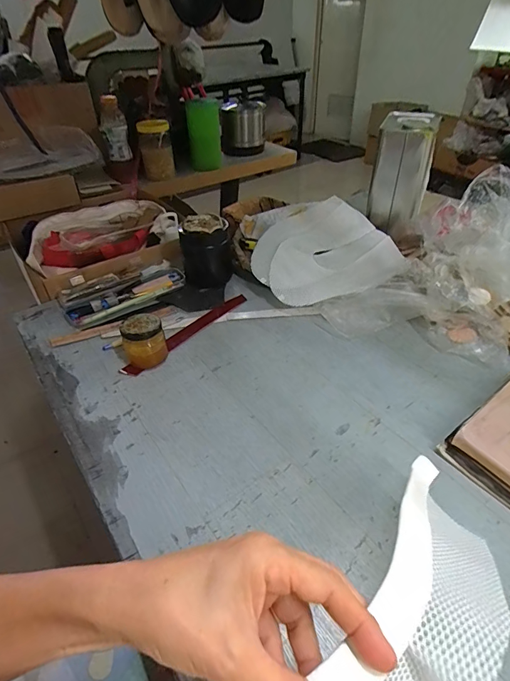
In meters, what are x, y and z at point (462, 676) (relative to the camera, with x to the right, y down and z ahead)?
(0.108, 0.175, 0.205)

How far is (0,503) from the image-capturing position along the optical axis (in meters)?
1.30

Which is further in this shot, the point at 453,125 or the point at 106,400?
the point at 453,125

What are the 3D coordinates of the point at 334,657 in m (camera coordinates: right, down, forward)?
(0.044, 0.177, 0.220)

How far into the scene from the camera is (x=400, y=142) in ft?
2.50

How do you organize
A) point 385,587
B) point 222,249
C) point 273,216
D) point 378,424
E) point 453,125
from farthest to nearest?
point 453,125, point 273,216, point 222,249, point 378,424, point 385,587

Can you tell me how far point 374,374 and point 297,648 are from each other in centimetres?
39.7

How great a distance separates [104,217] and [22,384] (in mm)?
948

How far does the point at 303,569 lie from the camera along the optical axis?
0.728ft

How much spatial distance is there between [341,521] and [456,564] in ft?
0.51

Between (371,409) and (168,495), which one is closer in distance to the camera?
(168,495)

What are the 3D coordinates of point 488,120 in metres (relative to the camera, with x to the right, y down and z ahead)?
(1.025, -0.967, 1.730)

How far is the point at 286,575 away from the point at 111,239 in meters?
0.76

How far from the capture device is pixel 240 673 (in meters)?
0.19

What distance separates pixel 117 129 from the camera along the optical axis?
103.7cm

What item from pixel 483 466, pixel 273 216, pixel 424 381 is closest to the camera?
pixel 483 466

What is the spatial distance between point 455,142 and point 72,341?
6.024 feet

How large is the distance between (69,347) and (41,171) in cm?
55.9

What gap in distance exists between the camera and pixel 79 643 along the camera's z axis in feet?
0.76

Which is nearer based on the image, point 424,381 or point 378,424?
point 378,424

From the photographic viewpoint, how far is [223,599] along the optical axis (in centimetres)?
21.0

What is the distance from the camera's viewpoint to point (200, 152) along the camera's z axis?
1.18 meters

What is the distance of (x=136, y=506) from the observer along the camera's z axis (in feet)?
1.42
